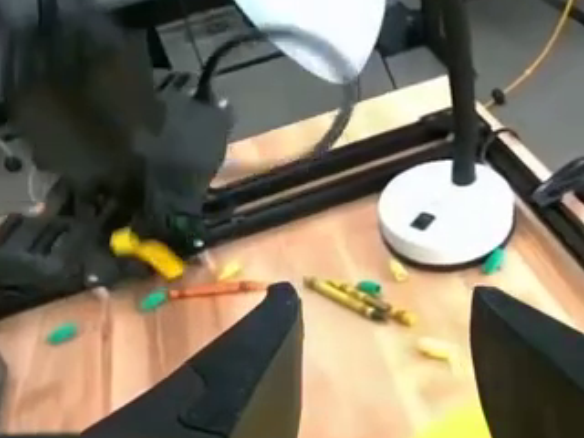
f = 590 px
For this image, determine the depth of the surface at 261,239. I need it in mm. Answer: 605 millimetres
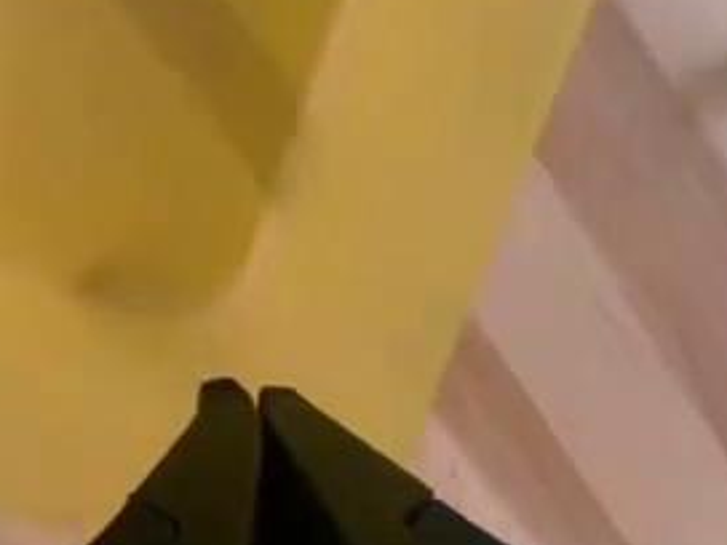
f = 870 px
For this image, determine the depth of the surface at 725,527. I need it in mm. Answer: 209 millimetres
